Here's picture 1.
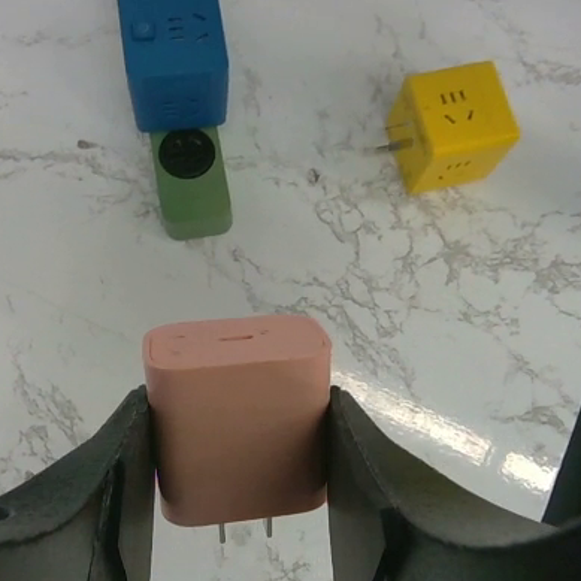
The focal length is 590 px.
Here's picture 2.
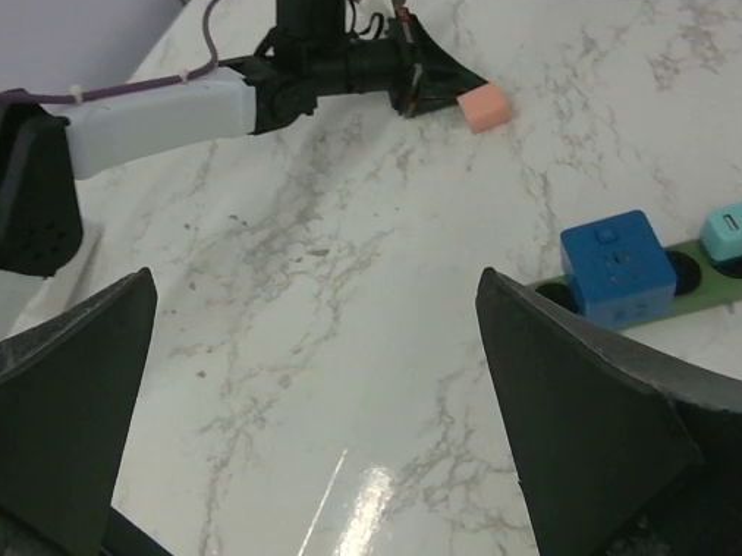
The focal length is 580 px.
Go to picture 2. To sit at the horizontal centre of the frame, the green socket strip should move left.
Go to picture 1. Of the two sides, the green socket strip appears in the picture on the left.
